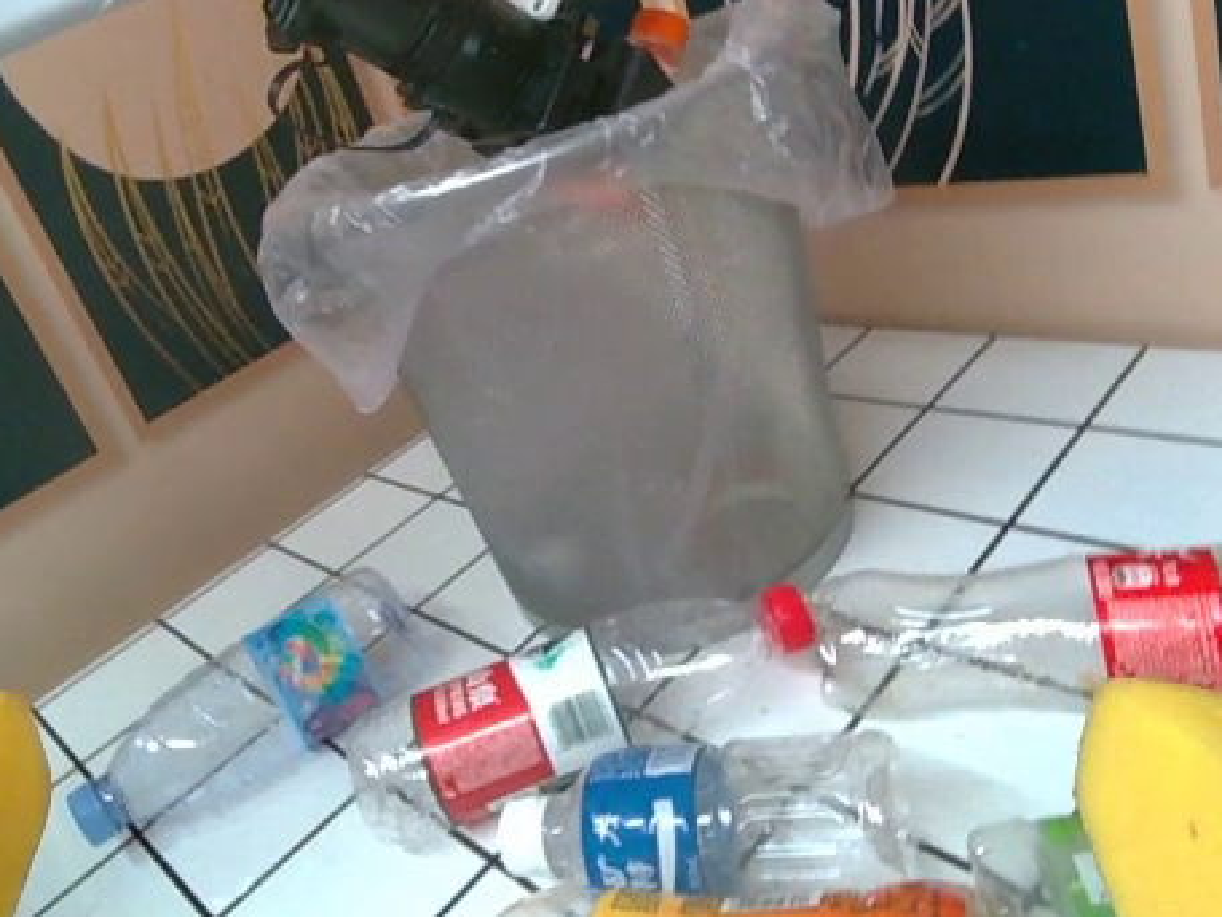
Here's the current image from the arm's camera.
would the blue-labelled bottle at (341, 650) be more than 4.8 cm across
yep
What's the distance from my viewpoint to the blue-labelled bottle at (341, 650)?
~0.57 m
